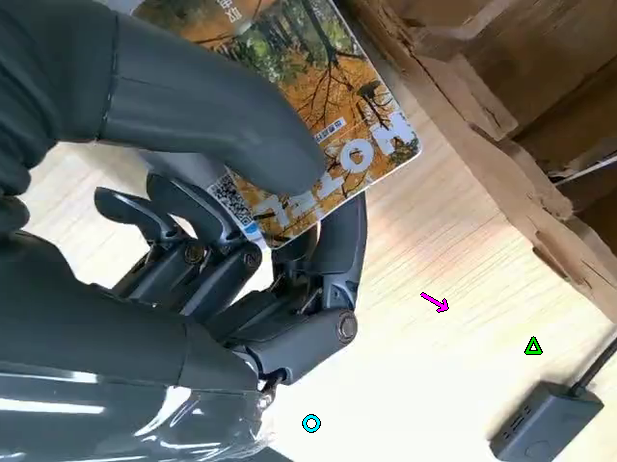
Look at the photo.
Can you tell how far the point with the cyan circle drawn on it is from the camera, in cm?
27.5 cm.

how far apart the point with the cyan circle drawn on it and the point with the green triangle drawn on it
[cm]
15.6 cm.

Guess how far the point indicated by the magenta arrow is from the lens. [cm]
24.2 cm.

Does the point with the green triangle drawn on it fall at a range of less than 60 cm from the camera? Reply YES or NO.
YES.

